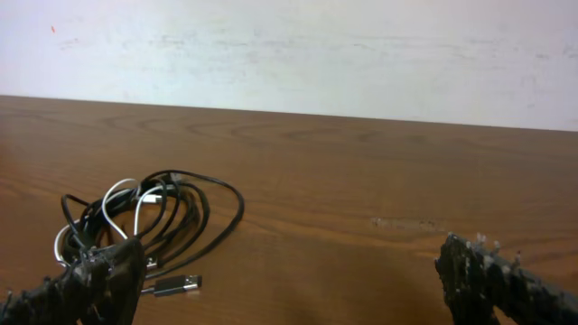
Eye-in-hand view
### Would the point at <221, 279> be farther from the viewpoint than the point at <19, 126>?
Nope

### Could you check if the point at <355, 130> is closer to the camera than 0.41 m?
Nope

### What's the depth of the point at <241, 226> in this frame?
About 0.344 m

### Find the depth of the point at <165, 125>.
About 0.594 m

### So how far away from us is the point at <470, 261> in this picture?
About 0.080 m

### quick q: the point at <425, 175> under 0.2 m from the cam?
Nope

